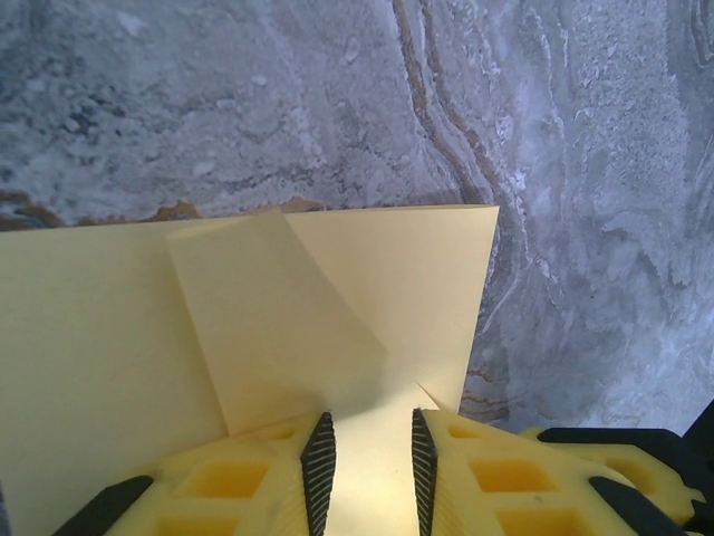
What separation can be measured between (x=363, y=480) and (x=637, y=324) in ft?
0.51

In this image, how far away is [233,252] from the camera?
68mm

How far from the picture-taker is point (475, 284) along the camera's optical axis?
0.11 metres

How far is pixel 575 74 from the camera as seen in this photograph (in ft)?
0.37

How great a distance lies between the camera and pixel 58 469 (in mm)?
63

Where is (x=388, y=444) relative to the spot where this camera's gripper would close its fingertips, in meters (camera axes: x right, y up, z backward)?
(0.005, -0.008, -0.014)

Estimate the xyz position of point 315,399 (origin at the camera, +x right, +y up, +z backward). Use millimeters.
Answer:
(-9, -26, -87)

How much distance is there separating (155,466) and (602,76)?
5.53 inches

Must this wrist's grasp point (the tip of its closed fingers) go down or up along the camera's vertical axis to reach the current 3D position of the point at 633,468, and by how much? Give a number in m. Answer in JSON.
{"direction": "down", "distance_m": 0.019}

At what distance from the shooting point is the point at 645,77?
5.36 inches

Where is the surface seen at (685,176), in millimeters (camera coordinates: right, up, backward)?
(135, 38, -181)

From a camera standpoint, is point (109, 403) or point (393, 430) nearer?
point (109, 403)

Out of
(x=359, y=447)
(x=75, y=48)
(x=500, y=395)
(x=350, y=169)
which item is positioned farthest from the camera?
(x=500, y=395)

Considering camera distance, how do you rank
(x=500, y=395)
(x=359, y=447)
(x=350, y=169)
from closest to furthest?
(x=350, y=169)
(x=359, y=447)
(x=500, y=395)

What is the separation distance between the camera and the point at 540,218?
122mm

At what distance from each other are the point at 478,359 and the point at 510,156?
0.06 meters

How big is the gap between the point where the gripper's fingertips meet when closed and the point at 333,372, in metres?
0.02

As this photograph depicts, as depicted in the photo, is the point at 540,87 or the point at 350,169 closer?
the point at 350,169

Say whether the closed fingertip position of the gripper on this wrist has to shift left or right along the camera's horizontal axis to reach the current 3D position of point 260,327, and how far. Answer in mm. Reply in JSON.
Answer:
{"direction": "left", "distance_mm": 19}

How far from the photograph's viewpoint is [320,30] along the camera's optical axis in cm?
6.8

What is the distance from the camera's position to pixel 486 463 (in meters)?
0.07

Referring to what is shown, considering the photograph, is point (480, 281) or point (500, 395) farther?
point (500, 395)

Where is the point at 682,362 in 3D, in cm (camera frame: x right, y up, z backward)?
(19.7, -5.8, -26.7)

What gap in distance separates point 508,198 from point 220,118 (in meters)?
0.07

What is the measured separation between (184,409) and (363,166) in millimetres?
52

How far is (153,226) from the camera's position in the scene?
0.199 ft

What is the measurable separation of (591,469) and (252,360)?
5.6 centimetres
